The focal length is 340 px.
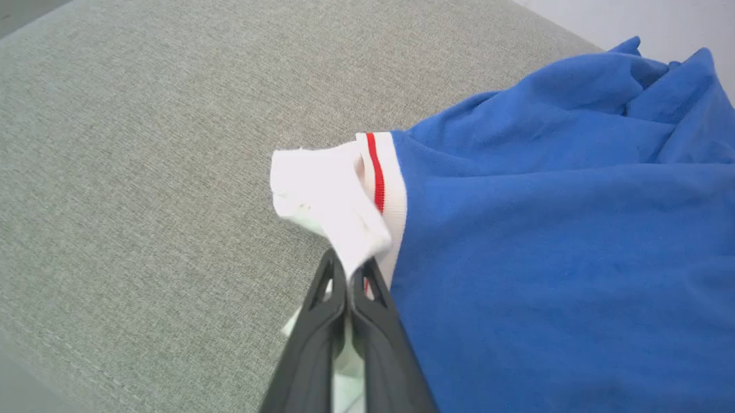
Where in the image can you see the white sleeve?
(328, 196)

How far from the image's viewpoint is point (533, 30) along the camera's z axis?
12.68 inches

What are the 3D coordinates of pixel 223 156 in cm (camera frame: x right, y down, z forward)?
(-8.1, -2.8, 18.6)

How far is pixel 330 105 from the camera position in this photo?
213 mm

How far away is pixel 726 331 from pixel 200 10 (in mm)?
386

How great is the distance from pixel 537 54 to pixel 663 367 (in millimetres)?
249

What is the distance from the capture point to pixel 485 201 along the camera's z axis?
16.6 centimetres

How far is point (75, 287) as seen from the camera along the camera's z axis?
0.509ft

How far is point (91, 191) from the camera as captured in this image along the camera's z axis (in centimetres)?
17.2

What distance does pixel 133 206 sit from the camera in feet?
0.559

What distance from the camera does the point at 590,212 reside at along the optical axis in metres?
0.182

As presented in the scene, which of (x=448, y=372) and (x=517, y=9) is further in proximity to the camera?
(x=517, y=9)

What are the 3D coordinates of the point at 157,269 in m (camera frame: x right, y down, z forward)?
(-0.102, 0.031, 0.160)

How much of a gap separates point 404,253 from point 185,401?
0.387 feet

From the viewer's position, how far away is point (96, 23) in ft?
0.759

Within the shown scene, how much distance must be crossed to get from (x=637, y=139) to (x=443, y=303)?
0.172 m

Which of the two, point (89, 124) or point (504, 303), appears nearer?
point (504, 303)

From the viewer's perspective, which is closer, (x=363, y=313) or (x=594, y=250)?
(x=363, y=313)
